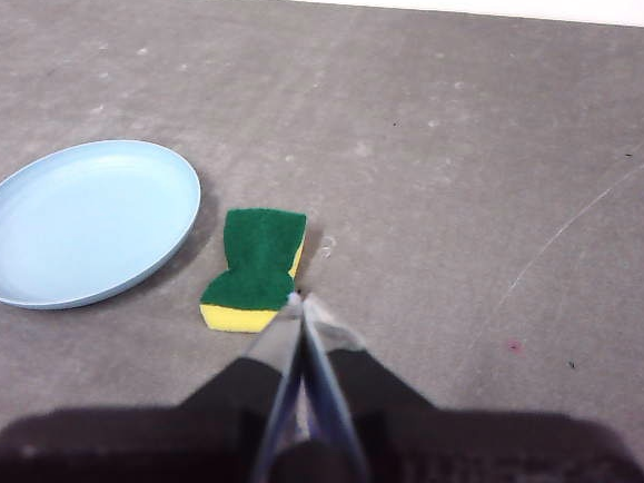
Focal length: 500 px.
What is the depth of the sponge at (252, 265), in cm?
40.1
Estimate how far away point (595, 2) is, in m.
0.66
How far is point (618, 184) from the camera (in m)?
0.46
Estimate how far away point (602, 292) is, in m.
0.38
